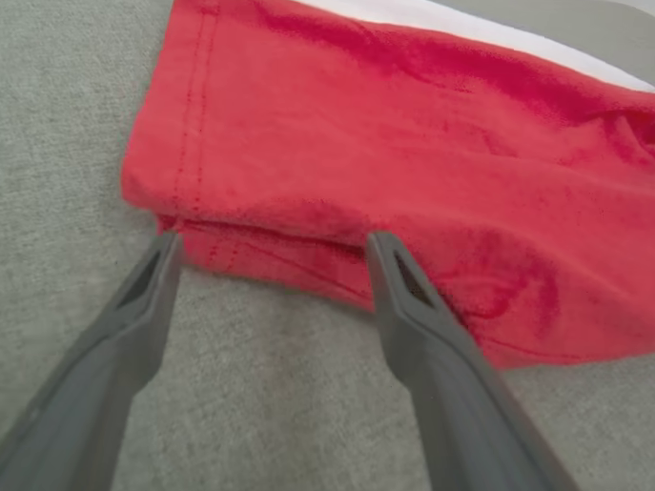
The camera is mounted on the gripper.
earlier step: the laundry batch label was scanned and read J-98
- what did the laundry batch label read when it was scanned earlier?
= the laundry batch label read J-98.
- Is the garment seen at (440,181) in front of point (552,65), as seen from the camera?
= yep
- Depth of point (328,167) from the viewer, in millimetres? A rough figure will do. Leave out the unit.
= 133
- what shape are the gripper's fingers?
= they're long and narrow with rounded tips.
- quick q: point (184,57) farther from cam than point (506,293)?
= yep
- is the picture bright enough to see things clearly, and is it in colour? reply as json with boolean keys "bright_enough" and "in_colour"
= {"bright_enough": true, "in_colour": true}
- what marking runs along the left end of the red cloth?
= two rows of stitching
